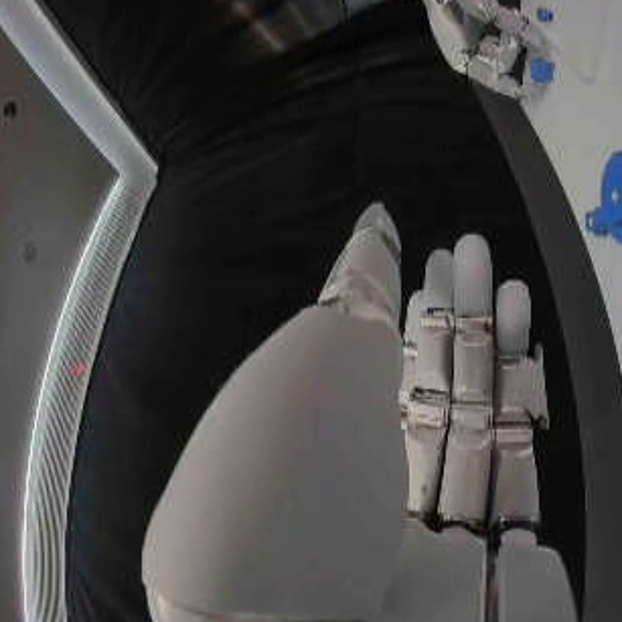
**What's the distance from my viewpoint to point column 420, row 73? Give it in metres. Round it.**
Roughly 0.97 metres from the viewpoint.

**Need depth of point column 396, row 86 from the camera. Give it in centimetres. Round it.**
100 centimetres.

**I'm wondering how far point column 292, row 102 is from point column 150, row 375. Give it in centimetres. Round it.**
I'd say 121 centimetres.

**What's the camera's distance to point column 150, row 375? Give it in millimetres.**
That's 989 millimetres.

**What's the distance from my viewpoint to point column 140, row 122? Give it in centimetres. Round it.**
Somewhere near 150 centimetres.

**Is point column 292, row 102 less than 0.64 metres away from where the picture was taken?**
No

